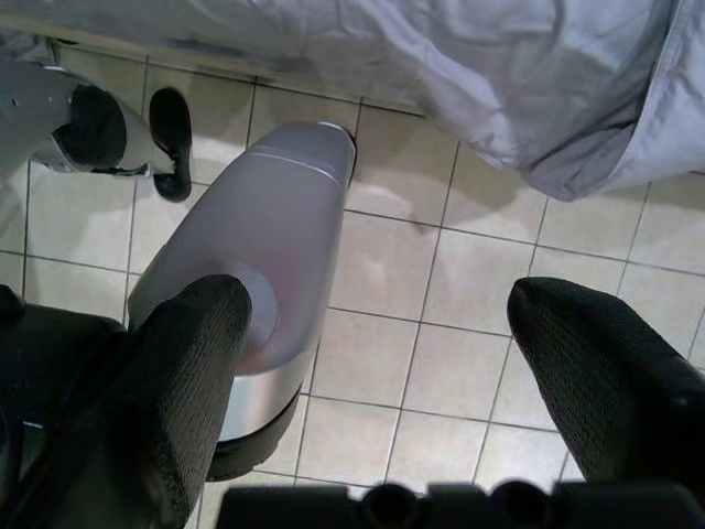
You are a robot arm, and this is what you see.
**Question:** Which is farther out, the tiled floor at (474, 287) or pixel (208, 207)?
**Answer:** The tiled floor at (474, 287), it's more distant.

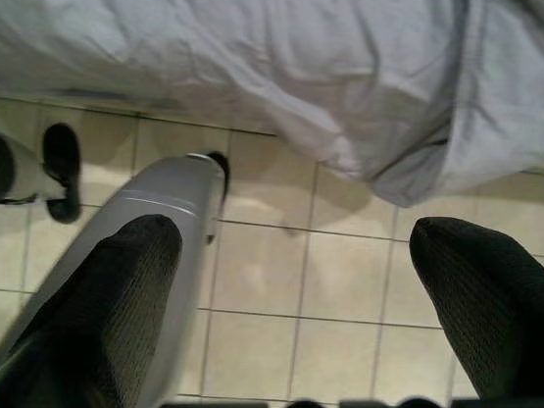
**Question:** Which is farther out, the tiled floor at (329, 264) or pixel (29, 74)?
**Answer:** The tiled floor at (329, 264), it's more distant.

